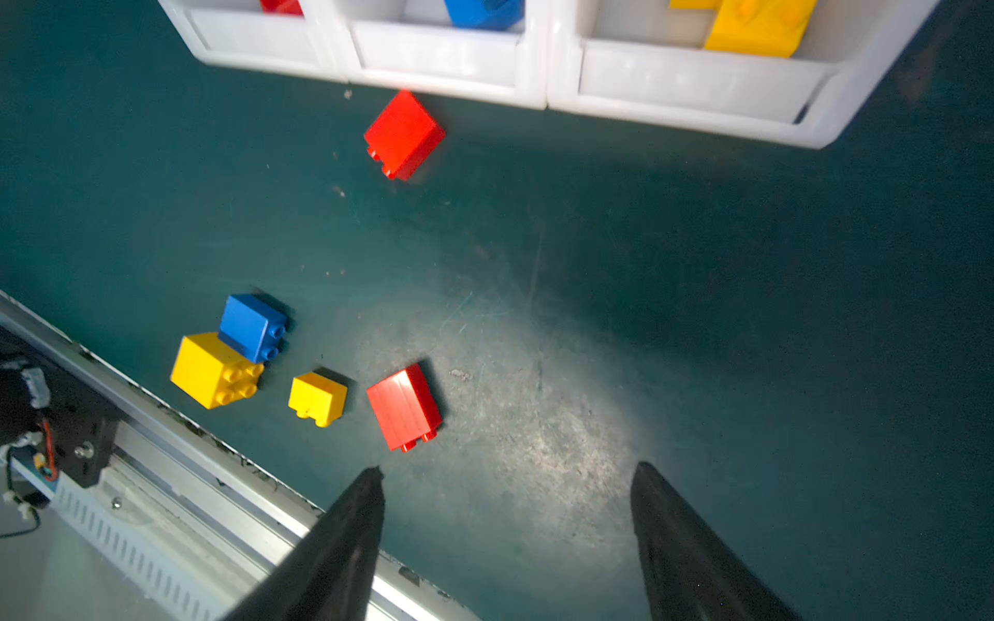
If the blue brick located at [253, 326] were pushed sideways toward the image's nearest edge, would it go right or left?
(1) right
(2) left
(2)

Would the blue brick located at [253, 326] get closer to the centre if the camera's view shifted right?
(1) no
(2) yes
(1)

